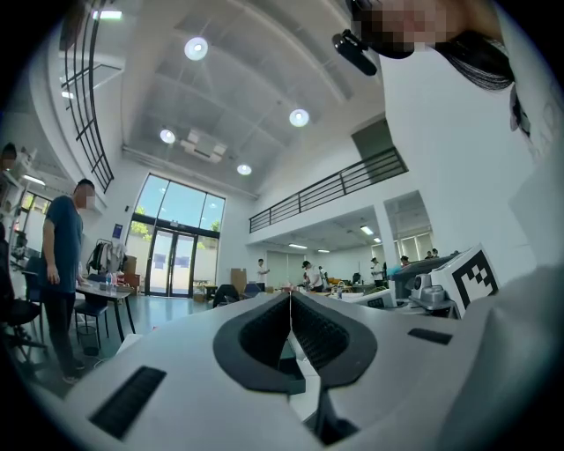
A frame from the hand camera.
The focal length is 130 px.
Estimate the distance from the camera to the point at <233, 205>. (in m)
5.44 meters.

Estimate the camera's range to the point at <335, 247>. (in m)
6.70 meters.

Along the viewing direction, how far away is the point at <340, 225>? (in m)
3.91 meters.

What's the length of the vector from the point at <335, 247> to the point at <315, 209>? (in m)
3.94 meters.

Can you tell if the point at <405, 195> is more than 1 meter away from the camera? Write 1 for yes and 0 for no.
1

